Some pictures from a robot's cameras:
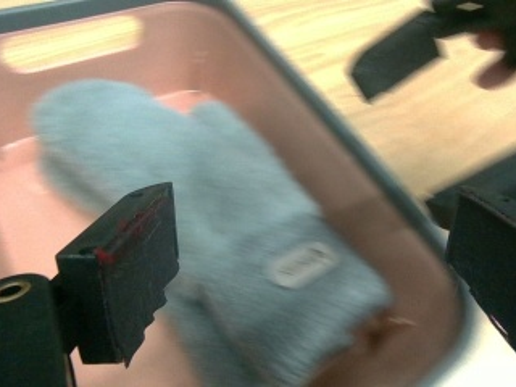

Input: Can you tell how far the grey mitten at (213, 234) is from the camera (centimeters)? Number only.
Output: 17.5
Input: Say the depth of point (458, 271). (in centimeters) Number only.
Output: 8.9
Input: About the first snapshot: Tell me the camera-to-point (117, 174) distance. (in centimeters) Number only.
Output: 18.0
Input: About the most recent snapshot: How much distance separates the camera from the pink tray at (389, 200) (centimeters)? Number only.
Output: 17.5
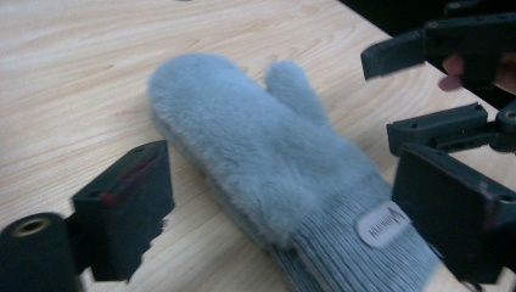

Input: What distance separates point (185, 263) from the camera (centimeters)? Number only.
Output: 16.6
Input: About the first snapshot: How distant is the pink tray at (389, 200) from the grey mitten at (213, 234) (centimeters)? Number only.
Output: 9.1
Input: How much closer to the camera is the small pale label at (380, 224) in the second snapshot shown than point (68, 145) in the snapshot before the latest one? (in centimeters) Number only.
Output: 4.5
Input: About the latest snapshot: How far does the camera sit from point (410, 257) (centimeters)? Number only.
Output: 13.4
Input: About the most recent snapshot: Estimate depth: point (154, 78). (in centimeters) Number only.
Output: 17.7
